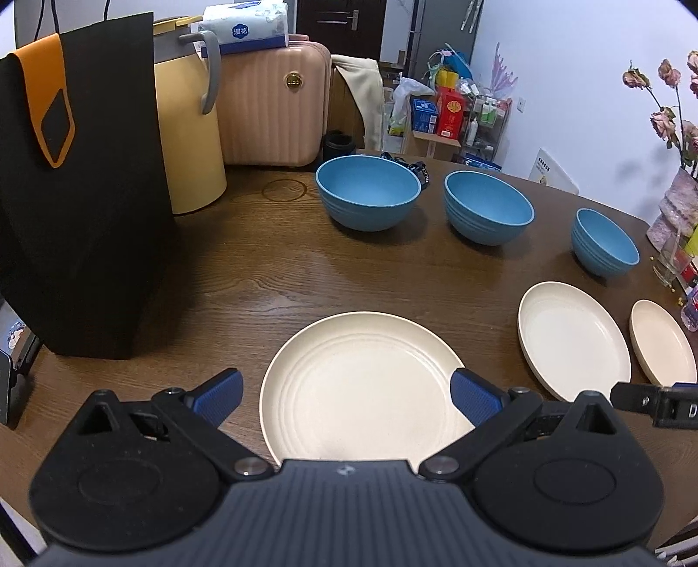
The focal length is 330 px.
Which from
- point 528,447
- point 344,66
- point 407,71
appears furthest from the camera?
point 407,71

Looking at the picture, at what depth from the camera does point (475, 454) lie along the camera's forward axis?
2.51 inches

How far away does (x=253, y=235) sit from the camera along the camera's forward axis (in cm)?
45.0

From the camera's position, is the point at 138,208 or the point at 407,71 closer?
the point at 138,208

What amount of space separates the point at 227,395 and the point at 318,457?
0.172 metres

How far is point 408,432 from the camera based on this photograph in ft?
0.905

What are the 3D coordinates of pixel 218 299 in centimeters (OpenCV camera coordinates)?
(-15.5, 1.1, 36.8)

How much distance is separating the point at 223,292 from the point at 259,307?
0.175 ft

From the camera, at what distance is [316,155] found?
563 millimetres

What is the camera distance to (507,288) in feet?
1.382

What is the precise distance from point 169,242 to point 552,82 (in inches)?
72.32

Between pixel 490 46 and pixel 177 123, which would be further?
pixel 490 46

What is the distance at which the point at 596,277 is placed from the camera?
1.526 ft

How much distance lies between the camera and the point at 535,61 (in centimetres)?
131.2

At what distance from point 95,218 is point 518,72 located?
227.1cm

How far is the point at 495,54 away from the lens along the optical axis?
1817 mm

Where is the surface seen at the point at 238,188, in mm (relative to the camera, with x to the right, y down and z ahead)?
(-195, -180, 532)

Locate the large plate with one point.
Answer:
[362, 384]
